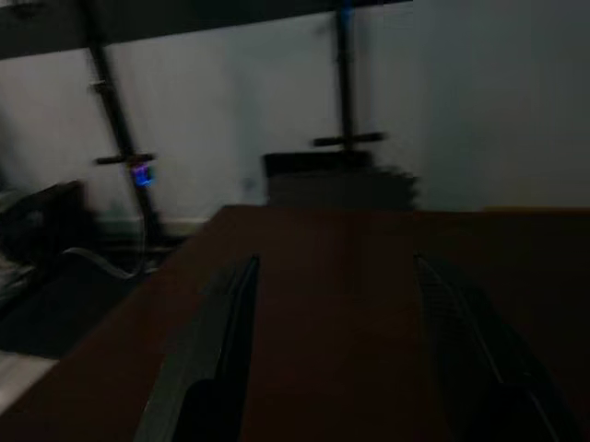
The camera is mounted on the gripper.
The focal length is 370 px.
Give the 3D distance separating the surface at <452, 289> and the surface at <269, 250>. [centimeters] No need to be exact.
39 cm

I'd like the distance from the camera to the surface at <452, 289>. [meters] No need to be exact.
0.09 m

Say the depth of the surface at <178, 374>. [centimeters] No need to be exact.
7 cm

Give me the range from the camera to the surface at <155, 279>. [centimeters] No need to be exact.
44 cm

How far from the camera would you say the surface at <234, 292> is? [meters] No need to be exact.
0.08 m

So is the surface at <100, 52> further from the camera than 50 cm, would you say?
yes

